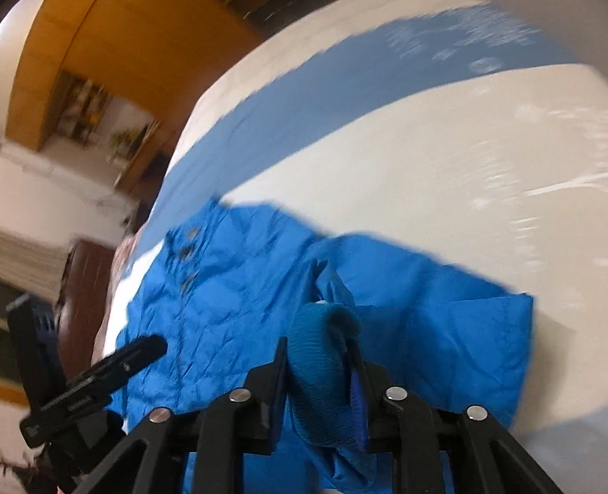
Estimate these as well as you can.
Question: Determine the distance from pixel <125, 360> to pixel <236, 221>. Answer in cm.
Answer: 21.5 centimeters

Question: Pixel <267, 140> from pixel <98, 278>, distance (cm)?
Answer: 243.6 centimeters

Question: Any idea how far pixel <381, 252> is from pixel <480, 224> (cm)?
Answer: 8.8 centimeters

Question: From this vantage point, how far off is pixel <480, 224> (cm)?
Answer: 18.1 centimeters

Question: So how far away from us is pixel <236, 221> in this picture (cm)?
Answer: 33.9 centimeters

Question: Pixel <267, 140>: how much farther than pixel <375, 296> (cm)?
Answer: 22.3 centimeters

Question: What distance is pixel <381, 252> from the camera at (cm)?
Answer: 21.7 centimeters

